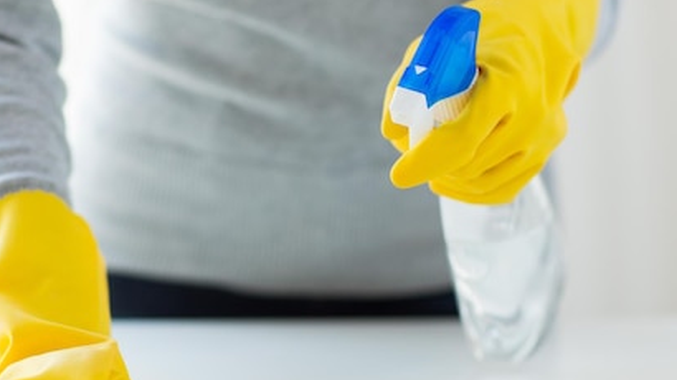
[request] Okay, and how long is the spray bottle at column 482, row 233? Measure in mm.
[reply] 251 millimetres.
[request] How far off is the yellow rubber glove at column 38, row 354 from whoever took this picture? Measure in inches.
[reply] 45.8 inches.
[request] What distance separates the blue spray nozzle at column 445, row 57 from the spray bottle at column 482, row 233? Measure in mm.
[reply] 314 millimetres.
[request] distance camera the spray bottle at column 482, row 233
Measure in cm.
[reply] 135.8 centimetres.
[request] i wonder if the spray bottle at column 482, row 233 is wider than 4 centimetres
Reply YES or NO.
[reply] YES.
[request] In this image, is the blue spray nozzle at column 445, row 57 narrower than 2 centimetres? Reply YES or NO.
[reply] NO.
